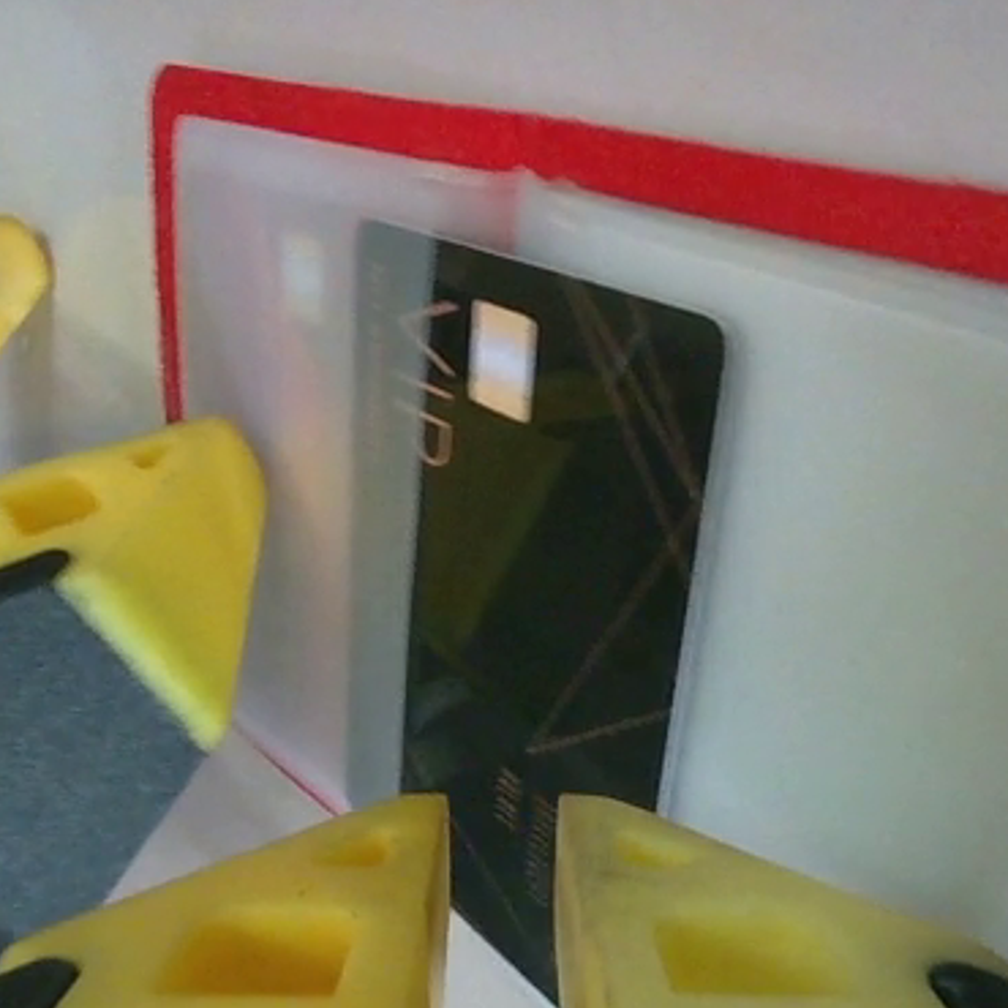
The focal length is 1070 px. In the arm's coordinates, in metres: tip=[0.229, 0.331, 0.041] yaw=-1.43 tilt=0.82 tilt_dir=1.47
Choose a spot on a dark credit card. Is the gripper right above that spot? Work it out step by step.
Dark credit card: pixel (562, 546)
Spot straight below the gripper: (691, 734)
Offset right in the picture: about -0.018 m
Offset up in the picture: about 0.016 m
Picture right, in the arm's axes = (cos(yaw), sin(yaw)) = (cos(-1.43), sin(-1.43)) = (0.140, -0.990)
Picture up, in the arm's axes = (-sin(yaw), cos(yaw)) = (0.990, 0.140)
Move = offset right * picture right + offset up * picture up = -0.018 * (0.140, -0.990) + 0.016 * (0.990, 0.140) = (0.013, 0.020) m
Target = tip + move = (0.229, 0.331) + (0.013, 0.020) = (0.242, 0.351) m
Distance to move = sqrt(0.013^2 + 0.020^2) = 0.024 m
Lined up (within 0.02 m)? 0.024 >= 0.02, so no
